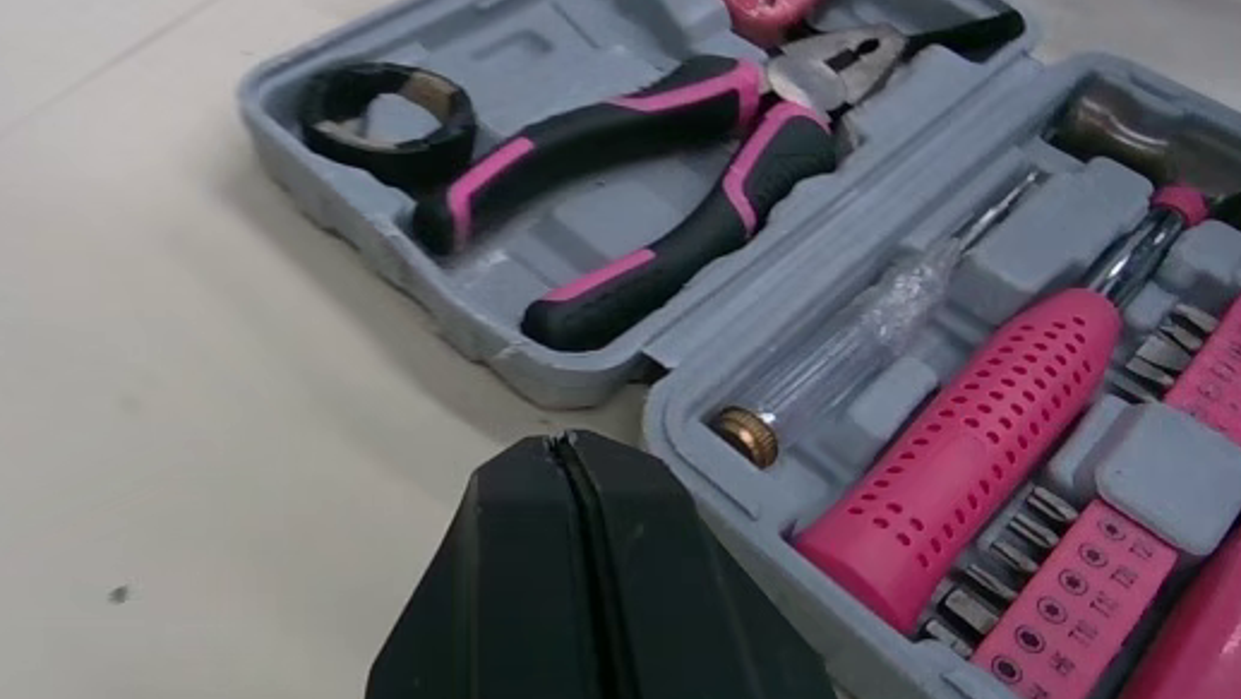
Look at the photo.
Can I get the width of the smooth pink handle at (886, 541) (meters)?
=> 0.021 m
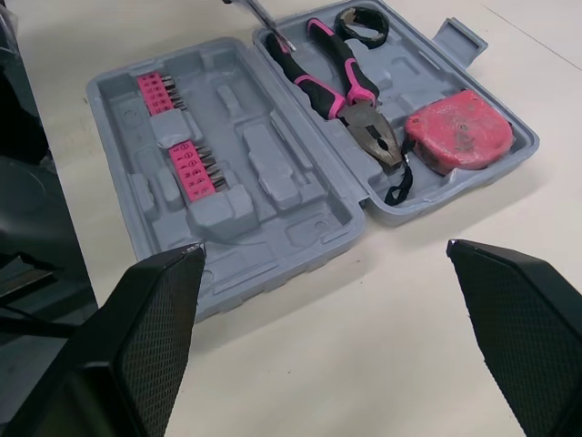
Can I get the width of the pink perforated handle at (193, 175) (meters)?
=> 0.016 m
